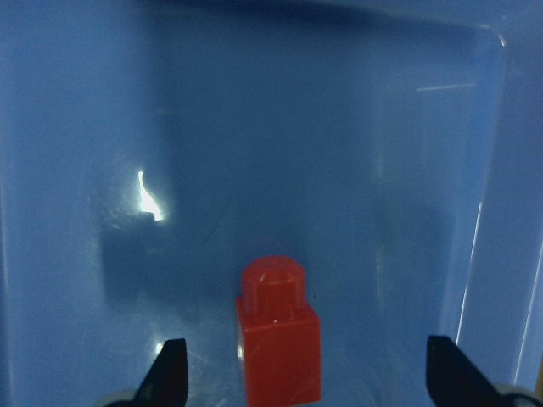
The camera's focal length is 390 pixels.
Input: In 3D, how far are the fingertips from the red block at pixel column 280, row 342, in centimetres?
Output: About 1.3 centimetres
